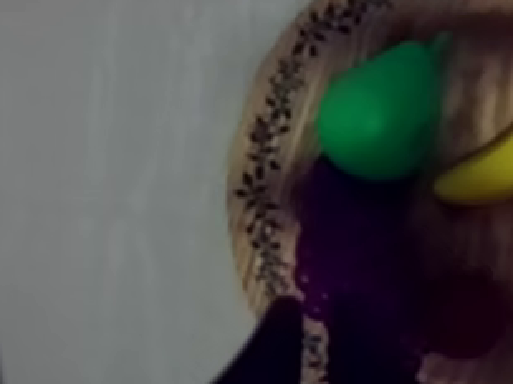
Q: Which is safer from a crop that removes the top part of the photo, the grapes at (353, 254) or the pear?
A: The grapes.
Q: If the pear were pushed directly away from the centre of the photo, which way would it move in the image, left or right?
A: Right.
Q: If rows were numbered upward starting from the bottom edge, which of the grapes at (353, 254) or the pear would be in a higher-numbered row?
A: The pear.
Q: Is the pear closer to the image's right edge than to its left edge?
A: Yes.
